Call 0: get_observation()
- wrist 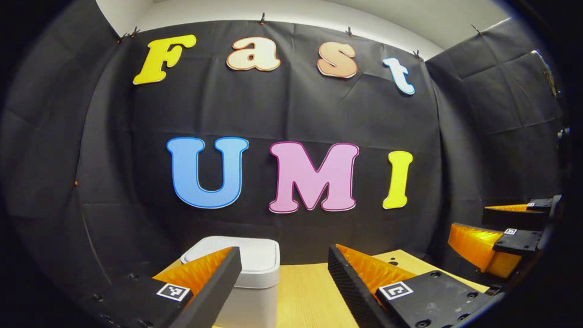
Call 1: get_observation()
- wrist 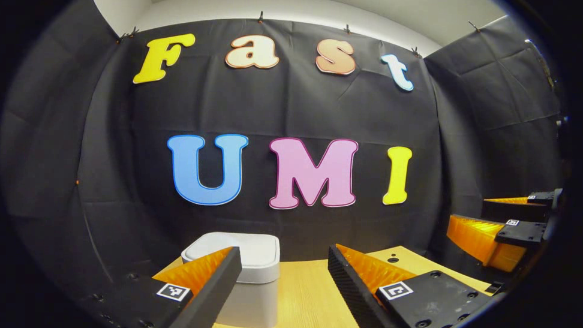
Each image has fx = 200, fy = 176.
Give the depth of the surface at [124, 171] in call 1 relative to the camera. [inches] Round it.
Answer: Approximately 24 inches
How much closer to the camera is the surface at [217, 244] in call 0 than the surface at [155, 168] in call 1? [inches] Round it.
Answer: 9 inches
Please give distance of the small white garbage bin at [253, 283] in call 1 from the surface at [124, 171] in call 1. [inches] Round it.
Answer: Approximately 30 inches
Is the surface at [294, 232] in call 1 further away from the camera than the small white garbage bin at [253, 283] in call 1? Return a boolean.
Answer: True
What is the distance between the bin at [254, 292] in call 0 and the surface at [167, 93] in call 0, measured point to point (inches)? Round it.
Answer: Approximately 33 inches
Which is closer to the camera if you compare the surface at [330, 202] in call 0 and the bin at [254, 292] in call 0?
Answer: The bin at [254, 292] in call 0
